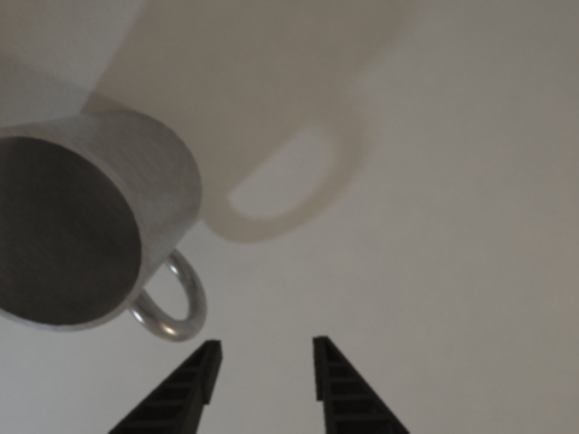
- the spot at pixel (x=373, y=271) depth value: 230 millimeters
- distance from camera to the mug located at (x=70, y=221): 219 millimeters
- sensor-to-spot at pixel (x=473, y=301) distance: 235 millimeters
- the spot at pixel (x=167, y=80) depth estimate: 199 millimeters
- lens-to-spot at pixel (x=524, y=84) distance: 193 millimeters
